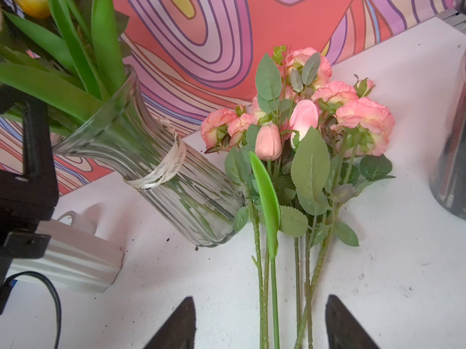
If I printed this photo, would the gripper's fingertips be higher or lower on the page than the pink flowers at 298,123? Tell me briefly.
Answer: In the photo, the gripper's fingertips appear lower than the pink flowers at 298,123.
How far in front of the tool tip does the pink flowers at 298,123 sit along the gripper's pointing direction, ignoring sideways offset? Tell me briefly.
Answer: The pink flowers at 298,123: 0.225 m.
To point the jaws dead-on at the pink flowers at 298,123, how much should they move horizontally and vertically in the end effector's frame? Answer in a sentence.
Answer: That's 0.045 m to the right and 0.025 m up.
